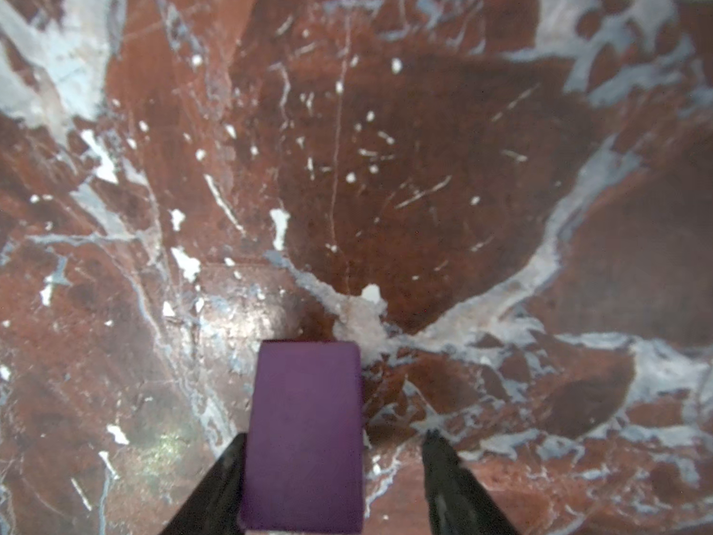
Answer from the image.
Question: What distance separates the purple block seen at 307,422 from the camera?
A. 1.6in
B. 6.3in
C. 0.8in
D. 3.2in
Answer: D.

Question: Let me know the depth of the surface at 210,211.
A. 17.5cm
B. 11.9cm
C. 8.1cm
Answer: C.

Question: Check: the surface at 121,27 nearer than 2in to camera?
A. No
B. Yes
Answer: A.

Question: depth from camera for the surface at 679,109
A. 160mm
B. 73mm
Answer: B.

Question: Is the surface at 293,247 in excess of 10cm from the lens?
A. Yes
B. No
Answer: B.

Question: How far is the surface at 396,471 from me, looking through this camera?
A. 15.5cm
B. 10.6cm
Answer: B.

